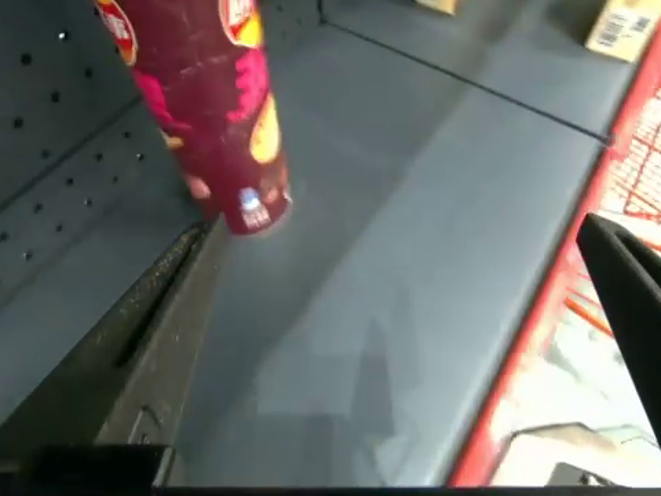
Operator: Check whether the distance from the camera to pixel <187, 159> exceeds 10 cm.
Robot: Yes.
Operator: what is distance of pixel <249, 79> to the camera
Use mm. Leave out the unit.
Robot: 219
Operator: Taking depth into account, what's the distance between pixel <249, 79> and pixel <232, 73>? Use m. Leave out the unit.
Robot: 0.012
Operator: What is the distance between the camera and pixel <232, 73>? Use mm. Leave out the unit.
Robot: 210
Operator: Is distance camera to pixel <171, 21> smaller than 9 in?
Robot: Yes.
